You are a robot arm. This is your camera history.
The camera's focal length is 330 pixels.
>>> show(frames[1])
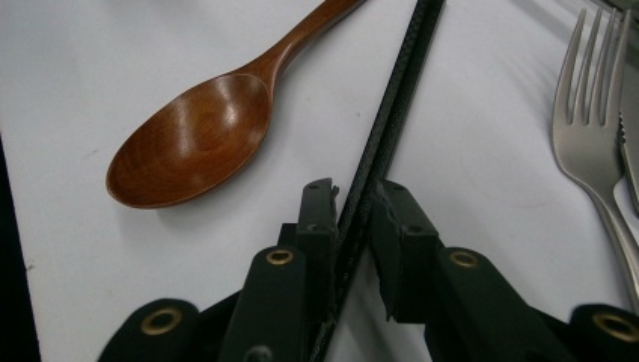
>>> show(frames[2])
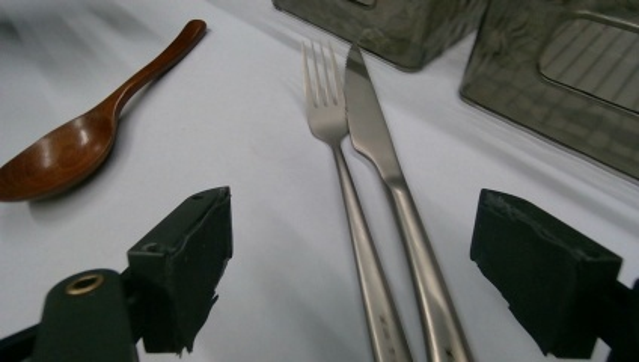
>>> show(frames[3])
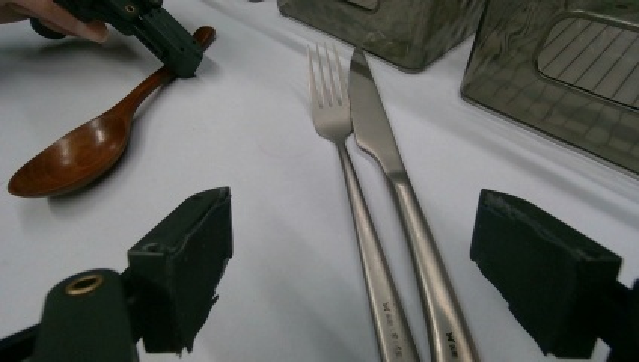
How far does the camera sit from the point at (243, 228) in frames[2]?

~5.8 inches

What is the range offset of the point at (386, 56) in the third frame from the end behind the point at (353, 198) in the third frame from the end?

~1.7 inches

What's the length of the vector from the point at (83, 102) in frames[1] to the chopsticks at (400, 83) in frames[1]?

~5.4 inches

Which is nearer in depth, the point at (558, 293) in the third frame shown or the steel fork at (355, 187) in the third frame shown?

the point at (558, 293) in the third frame shown

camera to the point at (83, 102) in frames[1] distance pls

~5.6 inches

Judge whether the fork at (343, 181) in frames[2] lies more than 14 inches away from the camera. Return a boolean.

false

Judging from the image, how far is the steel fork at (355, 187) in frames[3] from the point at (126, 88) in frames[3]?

~7.3 inches

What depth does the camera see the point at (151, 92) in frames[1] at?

~5.6 inches

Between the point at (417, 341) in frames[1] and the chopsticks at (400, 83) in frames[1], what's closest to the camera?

the point at (417, 341) in frames[1]

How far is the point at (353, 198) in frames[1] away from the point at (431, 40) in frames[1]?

~3.6 inches

